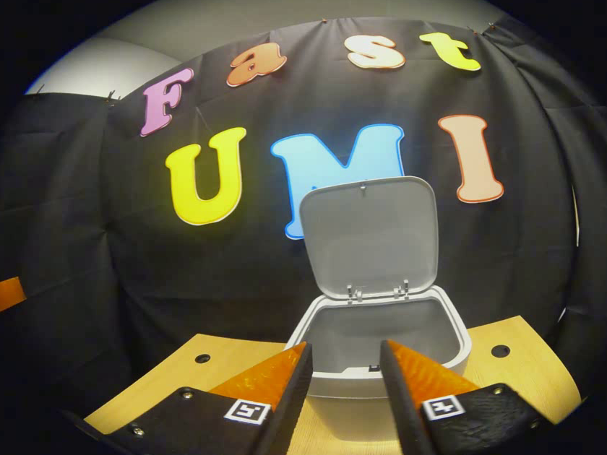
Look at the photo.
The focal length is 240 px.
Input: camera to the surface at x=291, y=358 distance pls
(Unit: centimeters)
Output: 12.0
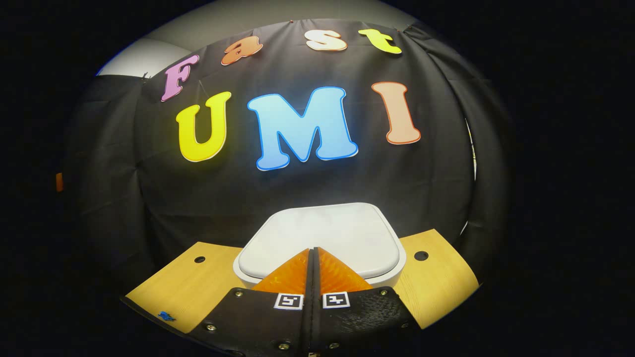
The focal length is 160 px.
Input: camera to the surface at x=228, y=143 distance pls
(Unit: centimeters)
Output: 49.5
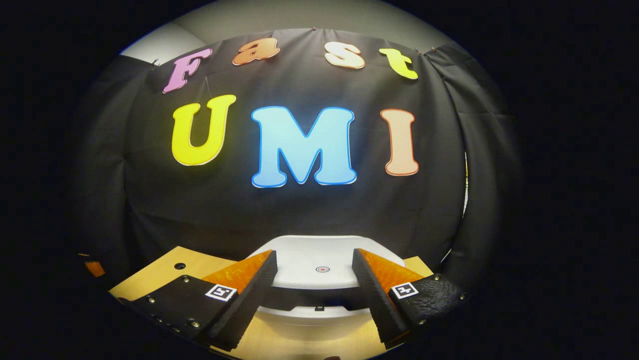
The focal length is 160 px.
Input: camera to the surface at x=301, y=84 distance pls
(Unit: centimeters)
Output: 44.9
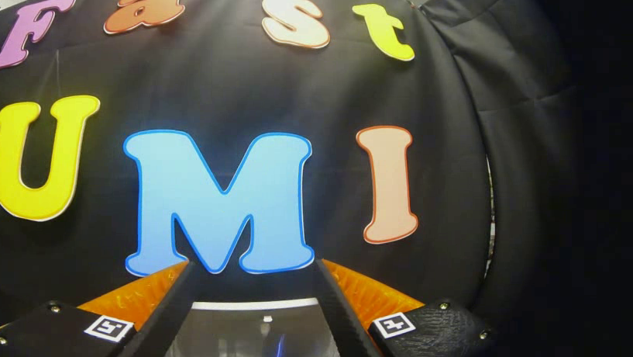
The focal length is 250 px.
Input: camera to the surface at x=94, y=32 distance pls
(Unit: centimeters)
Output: 29.6
